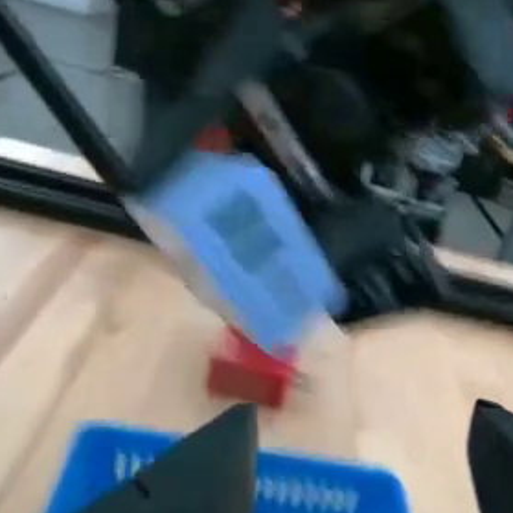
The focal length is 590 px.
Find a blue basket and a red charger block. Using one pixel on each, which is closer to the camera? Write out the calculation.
Blue basket: pixel (331, 504), depth ≈ 28.7 cm
Red charger block: pixel (250, 376), depth ≈ 38.2 cm
Depths: 28.7 < 38.2
Closer to the camera: blue basket
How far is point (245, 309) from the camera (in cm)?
14.9
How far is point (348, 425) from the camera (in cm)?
39.9
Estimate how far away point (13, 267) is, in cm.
45.5
